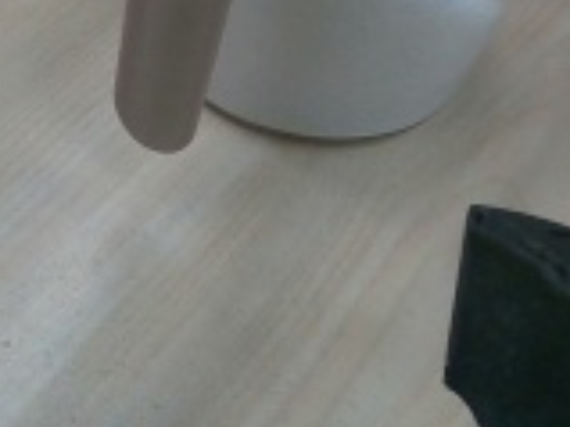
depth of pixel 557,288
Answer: About 85 millimeters.
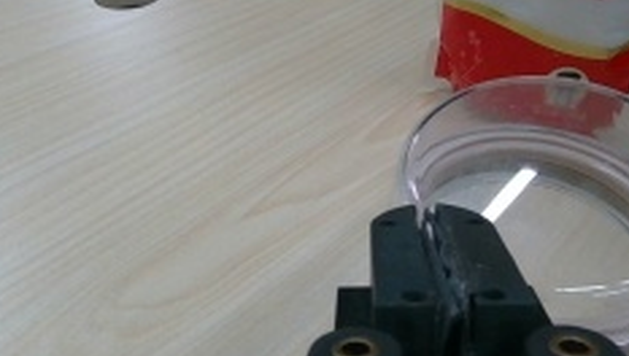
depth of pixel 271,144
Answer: About 329 millimeters.
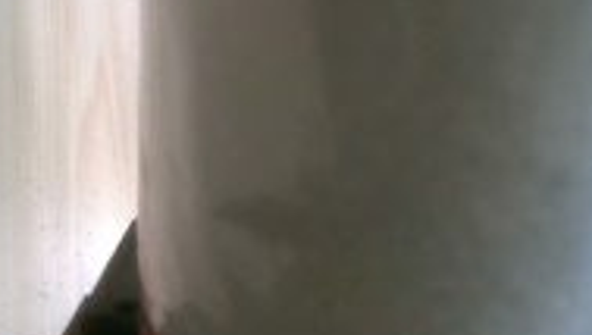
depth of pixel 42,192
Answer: About 222 millimeters.
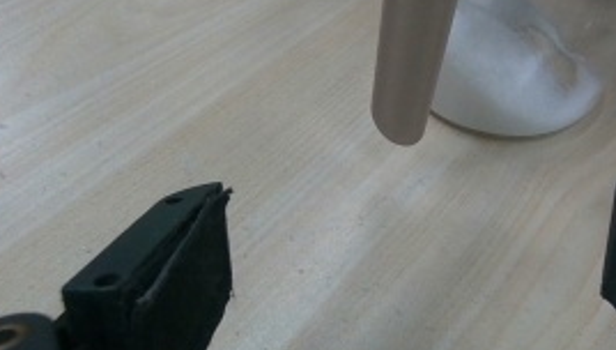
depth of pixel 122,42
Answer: About 209 millimeters.
